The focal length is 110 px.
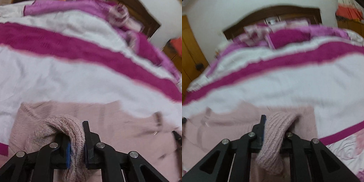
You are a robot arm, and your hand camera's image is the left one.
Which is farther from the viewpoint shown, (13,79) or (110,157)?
(13,79)

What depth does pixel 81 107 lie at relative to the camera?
16.4cm

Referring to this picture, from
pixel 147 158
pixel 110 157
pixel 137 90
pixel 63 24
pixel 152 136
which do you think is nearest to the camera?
pixel 110 157

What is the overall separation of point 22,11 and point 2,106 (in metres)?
0.454

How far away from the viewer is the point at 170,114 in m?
0.332

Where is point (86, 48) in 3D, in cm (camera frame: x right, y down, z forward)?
(-1.0, -12.8, 31.2)

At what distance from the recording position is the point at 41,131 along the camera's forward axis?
9.2cm

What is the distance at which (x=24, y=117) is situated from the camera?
111mm

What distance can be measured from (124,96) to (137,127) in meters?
0.077

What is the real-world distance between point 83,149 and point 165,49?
262.5 centimetres

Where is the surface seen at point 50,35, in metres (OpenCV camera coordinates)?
(-0.117, -0.173, 0.280)

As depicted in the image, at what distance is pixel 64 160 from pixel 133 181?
5.0 centimetres

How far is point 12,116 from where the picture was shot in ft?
0.360

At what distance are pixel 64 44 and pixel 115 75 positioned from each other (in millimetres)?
164

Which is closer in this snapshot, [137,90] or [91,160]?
[91,160]

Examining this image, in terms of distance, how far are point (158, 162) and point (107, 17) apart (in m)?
0.640

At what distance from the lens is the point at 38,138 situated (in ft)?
0.294

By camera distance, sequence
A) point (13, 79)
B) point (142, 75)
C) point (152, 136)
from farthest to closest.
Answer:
point (142, 75), point (152, 136), point (13, 79)

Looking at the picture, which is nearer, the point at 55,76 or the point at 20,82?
the point at 20,82

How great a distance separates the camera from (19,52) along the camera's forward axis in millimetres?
183

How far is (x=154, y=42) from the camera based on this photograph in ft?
5.927

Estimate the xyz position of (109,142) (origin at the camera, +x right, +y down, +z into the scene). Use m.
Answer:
(0.030, 0.077, 0.149)

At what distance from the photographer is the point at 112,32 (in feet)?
1.514
